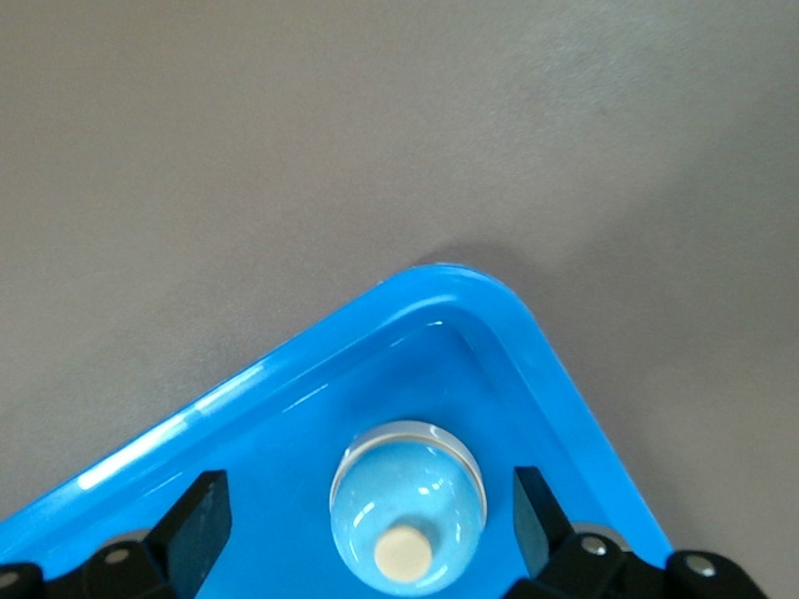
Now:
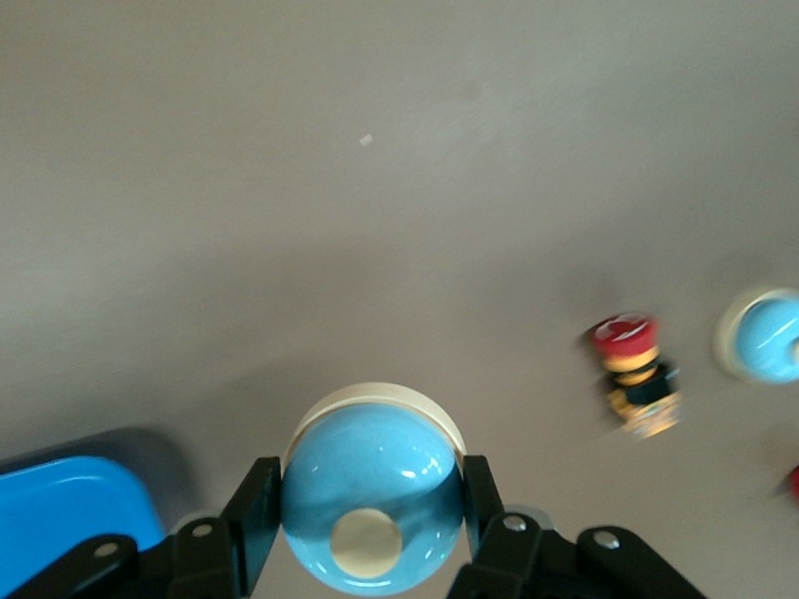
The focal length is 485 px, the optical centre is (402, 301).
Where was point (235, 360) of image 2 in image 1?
[587, 89]
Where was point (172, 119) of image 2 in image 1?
out of view
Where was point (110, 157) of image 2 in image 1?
out of view
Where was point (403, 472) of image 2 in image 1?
moved
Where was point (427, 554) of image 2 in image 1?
moved
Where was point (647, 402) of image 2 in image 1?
out of view
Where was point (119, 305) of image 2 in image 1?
[397, 55]
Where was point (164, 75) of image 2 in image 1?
out of view
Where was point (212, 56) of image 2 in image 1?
out of view
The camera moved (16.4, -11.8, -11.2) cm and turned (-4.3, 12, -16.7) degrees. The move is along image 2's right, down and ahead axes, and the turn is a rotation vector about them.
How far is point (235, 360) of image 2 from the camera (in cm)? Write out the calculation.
Match in image 1: (587, 89)
Lens distortion: small
Without the rotation = (587, 89) rotated by (4.3, -12, 16.7) degrees = (538, 107)
Shift in x = 538 − 235 = 303 px
Pixels from centre = 538 − 402 = 136 px
Depth = (focal length × move right − pixels from centre × move ahead) / shift = (485 × 16.4 − 136 × (-11.2)) / 303 = (7954 − (-1523.2)) / 303 = 9477.2 / 303 = 31.3 cm
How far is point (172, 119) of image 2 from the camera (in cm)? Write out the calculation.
Match in image 1: out of view, so can't triangulate
Estimated depth ≈ 27.9 cm
